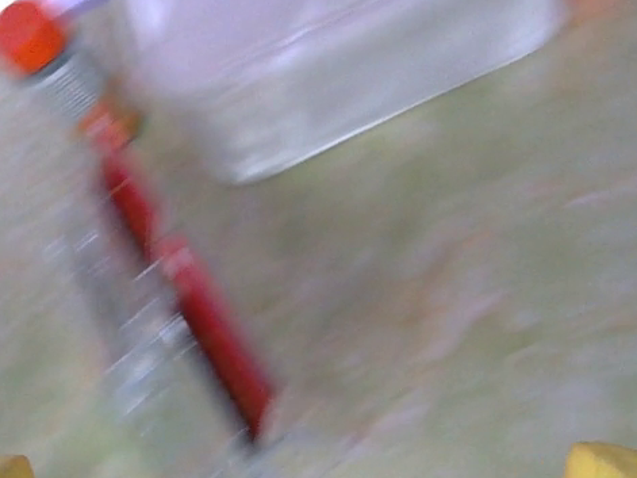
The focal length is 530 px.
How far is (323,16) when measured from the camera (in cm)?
28.2

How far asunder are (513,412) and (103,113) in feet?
1.08

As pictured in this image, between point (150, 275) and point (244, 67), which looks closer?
point (150, 275)

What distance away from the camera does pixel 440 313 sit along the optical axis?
288mm

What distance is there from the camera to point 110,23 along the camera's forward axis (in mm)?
490

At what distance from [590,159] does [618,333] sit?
0.10 m

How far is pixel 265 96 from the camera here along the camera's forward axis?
297mm

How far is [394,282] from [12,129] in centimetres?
37.7

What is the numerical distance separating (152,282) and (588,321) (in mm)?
216

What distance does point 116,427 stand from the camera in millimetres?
309

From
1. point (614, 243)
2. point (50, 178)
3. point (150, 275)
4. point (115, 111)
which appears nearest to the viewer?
point (150, 275)

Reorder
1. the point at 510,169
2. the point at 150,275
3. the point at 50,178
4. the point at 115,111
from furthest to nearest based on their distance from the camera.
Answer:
the point at 50,178 > the point at 115,111 > the point at 510,169 > the point at 150,275

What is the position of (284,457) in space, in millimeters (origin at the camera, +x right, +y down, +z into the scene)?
(-18, 117, 276)

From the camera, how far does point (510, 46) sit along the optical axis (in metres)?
0.33

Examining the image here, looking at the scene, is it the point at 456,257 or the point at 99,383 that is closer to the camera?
the point at 456,257

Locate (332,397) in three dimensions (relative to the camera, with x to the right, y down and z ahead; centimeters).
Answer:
(0.7, 8.6, 28.3)

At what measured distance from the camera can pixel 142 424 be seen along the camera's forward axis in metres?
0.31

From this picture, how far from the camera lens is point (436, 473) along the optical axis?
0.833 feet

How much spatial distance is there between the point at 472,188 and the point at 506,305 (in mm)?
73

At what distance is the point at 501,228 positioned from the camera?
30.1cm

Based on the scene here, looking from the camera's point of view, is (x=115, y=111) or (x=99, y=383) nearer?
(x=99, y=383)

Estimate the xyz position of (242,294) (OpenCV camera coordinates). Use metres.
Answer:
(-0.047, 0.035, 0.326)

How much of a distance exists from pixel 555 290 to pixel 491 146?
0.315ft
